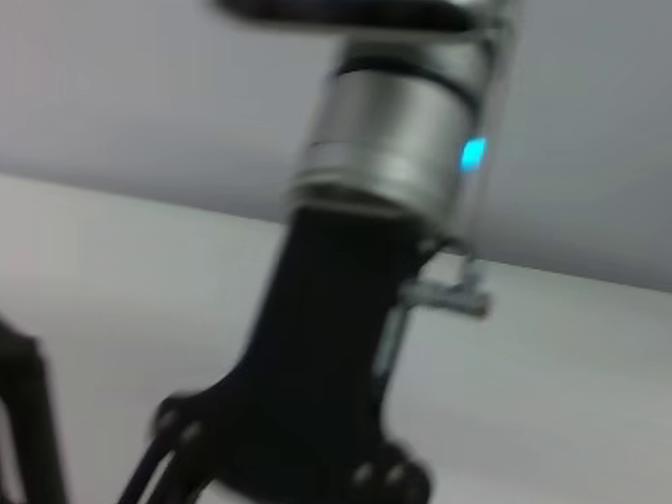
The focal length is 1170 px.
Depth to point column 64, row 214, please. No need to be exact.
around 0.83 m
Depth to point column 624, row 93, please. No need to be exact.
around 0.82 m
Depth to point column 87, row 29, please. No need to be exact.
around 0.82 m
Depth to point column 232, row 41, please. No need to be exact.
around 0.82 m
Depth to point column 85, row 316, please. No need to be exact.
around 0.71 m
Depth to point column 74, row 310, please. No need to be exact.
around 0.71 m
